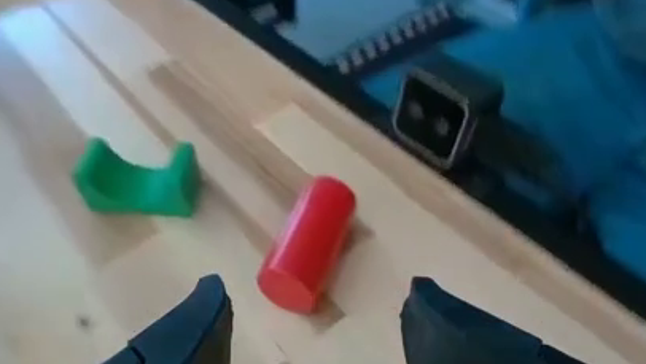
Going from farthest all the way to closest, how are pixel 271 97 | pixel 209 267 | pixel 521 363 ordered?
pixel 271 97, pixel 209 267, pixel 521 363

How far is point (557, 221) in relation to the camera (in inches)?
10.69

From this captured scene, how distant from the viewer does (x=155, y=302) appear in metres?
0.24

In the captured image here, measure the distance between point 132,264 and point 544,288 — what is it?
0.655 feet

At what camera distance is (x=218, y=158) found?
305 mm

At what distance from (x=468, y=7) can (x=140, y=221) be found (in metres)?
1.89

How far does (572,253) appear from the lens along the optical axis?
260mm

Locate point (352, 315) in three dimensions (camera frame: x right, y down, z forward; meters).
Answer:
(0.013, 0.062, 0.236)

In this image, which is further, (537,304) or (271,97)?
(271,97)

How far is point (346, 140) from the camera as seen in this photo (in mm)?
315

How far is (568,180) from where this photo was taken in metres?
0.26

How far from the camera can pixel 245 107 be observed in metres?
0.34

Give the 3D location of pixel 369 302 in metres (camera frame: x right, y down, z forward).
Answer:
(0.021, 0.057, 0.241)

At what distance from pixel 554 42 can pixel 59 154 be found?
60.6 cm

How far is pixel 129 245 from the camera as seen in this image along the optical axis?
0.26 m

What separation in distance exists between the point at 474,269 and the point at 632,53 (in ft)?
1.63

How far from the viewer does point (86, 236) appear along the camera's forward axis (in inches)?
10.41

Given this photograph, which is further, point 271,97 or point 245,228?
point 271,97

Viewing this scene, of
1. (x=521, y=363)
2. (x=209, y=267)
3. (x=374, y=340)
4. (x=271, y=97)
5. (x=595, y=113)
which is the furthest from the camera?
(x=595, y=113)

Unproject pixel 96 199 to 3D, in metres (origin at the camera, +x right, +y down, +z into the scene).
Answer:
(-0.123, 0.009, 0.267)

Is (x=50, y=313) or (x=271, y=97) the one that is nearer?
(x=50, y=313)

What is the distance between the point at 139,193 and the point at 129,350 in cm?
21.8

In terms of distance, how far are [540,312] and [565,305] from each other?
13 mm
